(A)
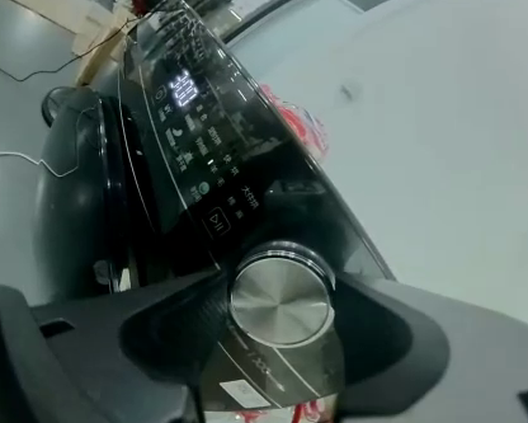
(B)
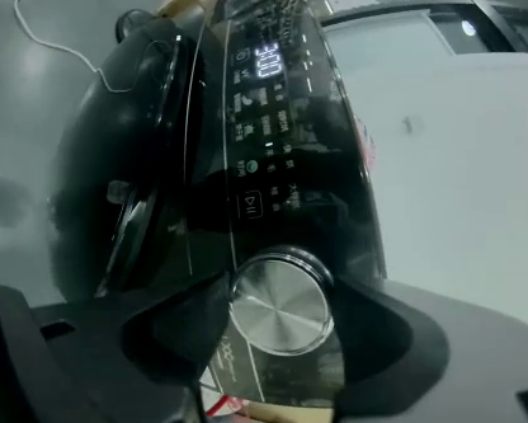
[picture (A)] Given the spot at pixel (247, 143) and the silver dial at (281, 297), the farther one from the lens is the spot at pixel (247, 143).
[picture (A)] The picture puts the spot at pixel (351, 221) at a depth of 0.10 m.
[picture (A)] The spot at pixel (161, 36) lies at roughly 0.17 m from the camera.
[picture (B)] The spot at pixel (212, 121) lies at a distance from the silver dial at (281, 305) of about 0.15 m.
